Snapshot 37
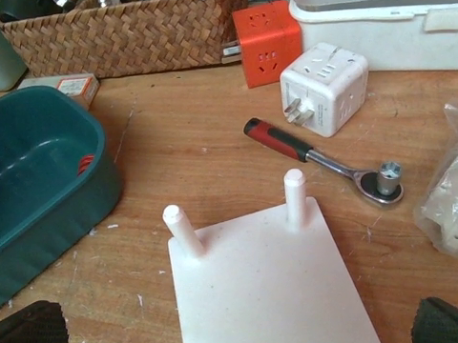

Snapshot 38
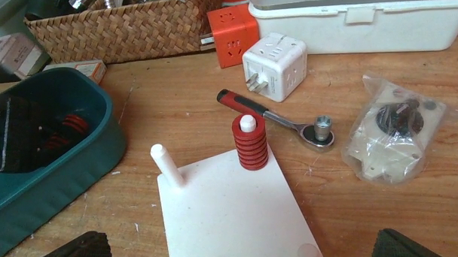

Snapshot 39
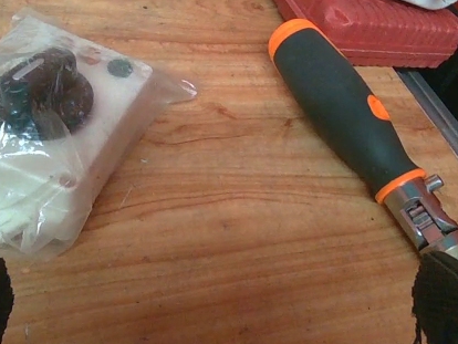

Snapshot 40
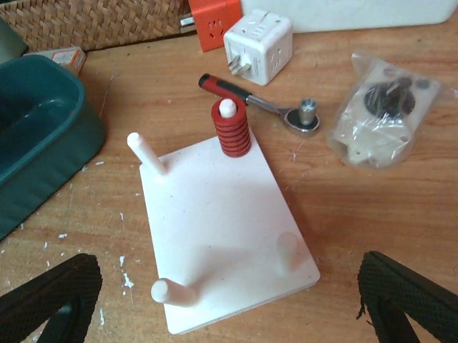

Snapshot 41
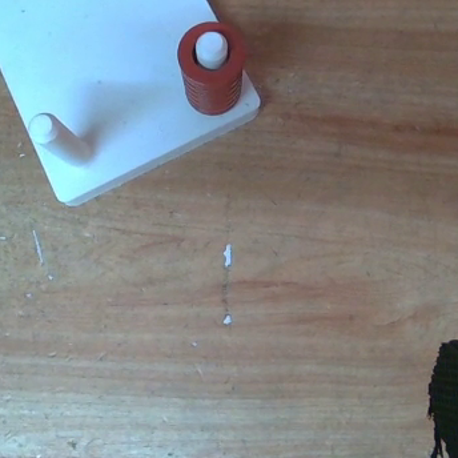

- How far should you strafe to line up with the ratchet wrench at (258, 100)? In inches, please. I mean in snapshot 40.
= right by 1.1
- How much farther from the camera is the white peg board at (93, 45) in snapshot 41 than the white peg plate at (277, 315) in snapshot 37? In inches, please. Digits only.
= 1.7
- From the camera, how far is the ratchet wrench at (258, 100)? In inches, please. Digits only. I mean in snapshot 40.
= 12.0
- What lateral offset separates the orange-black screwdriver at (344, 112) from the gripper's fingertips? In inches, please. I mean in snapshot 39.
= right by 2.7
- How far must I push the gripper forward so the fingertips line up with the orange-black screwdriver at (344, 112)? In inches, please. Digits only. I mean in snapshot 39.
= 5.2
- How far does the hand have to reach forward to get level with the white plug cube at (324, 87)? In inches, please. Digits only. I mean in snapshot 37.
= 9.3
